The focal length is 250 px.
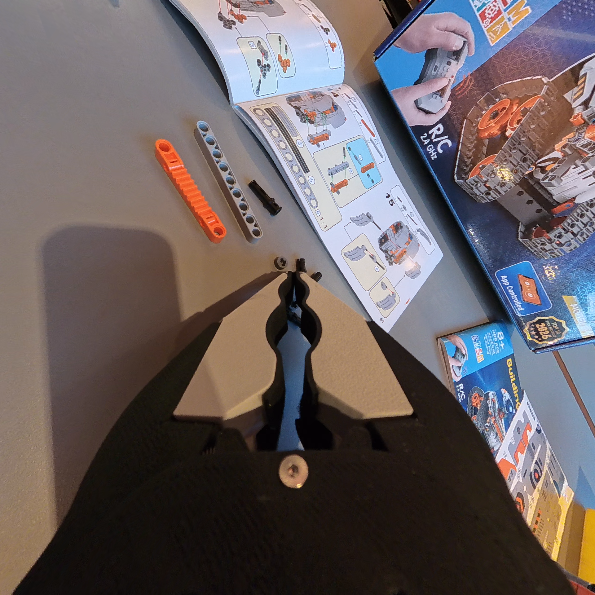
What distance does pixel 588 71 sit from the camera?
0.169 meters

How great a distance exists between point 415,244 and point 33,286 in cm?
24.9

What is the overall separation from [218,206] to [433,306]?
195 millimetres

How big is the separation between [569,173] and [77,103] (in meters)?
0.320

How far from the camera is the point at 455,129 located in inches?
8.27

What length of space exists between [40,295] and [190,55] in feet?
0.526

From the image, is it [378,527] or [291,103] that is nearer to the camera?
[378,527]

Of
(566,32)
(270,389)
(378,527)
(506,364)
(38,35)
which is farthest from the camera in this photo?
(506,364)

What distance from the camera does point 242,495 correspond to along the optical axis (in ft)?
0.154

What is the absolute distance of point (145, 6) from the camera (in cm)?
14.3

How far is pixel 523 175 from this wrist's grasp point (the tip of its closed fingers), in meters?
0.210

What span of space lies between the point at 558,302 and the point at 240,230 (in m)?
0.285

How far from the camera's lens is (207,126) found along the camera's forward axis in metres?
0.140

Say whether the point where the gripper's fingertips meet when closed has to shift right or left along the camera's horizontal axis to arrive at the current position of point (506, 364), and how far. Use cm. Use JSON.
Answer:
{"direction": "right", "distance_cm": 22.0}

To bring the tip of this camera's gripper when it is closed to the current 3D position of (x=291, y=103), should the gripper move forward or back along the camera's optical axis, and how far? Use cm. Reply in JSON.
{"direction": "forward", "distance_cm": 2.3}

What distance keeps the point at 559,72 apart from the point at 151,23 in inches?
10.59

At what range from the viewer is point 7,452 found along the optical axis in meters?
0.084

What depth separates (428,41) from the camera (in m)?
0.196

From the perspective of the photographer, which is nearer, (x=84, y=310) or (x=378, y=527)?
(x=378, y=527)

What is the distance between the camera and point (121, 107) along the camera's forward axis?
125 millimetres

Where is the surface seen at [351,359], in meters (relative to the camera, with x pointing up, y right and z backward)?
(-0.020, 0.018, -0.081)

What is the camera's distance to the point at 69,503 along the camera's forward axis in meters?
0.089

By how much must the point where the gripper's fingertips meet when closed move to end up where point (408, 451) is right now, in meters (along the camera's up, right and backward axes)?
(-0.048, 0.027, 0.096)

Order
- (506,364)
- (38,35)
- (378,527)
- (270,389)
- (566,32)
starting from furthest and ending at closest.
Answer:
(506,364) → (566,32) → (38,35) → (270,389) → (378,527)

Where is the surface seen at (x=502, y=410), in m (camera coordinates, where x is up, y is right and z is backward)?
(-0.109, 0.197, -0.240)

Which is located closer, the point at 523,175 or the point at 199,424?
the point at 199,424

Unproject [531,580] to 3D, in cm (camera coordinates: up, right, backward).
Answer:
(-4.6, 3.8, -4.0)
